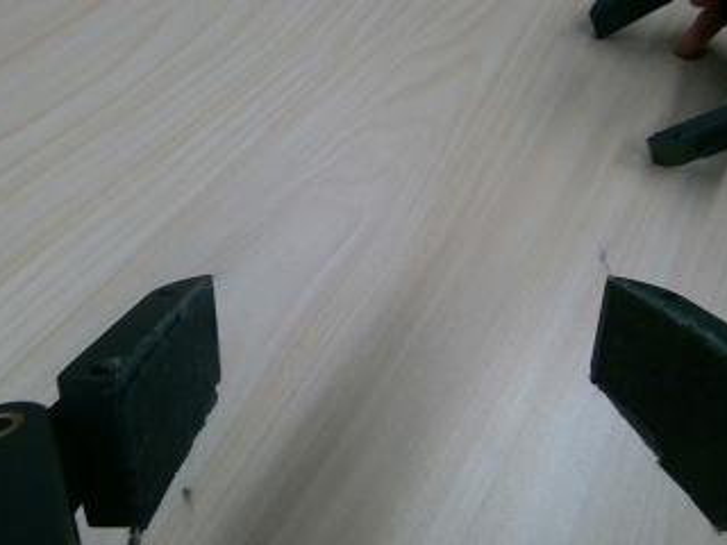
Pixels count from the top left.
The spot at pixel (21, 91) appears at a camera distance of 21.3 cm.
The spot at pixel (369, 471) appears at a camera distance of 16.4 cm.
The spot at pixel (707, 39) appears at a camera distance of 28.2 cm.
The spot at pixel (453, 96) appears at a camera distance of 24.8 cm.
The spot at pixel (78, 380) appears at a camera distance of 6.3 cm.
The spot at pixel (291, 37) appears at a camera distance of 25.1 cm.
